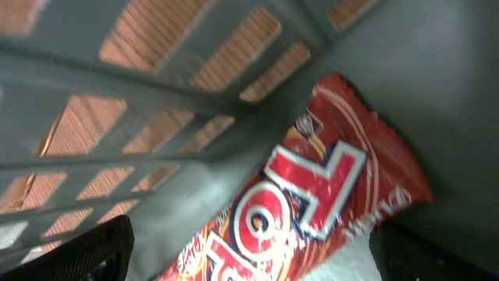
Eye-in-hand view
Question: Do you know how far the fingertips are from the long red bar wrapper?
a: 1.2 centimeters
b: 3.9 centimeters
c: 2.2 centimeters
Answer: b

